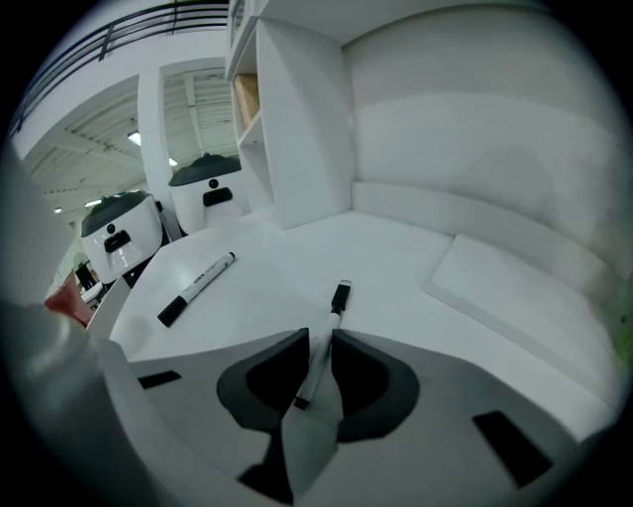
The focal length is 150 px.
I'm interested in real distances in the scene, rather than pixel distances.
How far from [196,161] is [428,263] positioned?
3.542ft

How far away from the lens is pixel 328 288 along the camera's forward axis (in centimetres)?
16.8

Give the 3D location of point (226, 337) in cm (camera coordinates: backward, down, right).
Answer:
(-12.2, 7.8, -8.9)

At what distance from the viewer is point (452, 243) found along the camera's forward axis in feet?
0.737

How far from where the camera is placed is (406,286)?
156 millimetres

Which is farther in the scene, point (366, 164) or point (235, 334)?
point (366, 164)

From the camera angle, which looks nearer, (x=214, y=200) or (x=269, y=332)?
(x=269, y=332)

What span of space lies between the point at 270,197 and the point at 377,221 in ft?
1.379

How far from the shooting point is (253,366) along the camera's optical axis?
2.20 inches

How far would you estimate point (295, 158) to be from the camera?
0.939 ft

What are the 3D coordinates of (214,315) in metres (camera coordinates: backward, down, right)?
(-0.144, 0.066, -0.118)

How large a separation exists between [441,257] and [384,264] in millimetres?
103

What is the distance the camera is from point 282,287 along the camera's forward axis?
176mm

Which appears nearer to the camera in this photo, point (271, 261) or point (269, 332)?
point (269, 332)

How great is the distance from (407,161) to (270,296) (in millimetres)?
375

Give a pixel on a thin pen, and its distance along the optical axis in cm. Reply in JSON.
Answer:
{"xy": [339, 297], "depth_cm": 14.4}

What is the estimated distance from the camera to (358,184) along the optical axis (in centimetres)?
38.6

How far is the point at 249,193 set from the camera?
0.508 metres
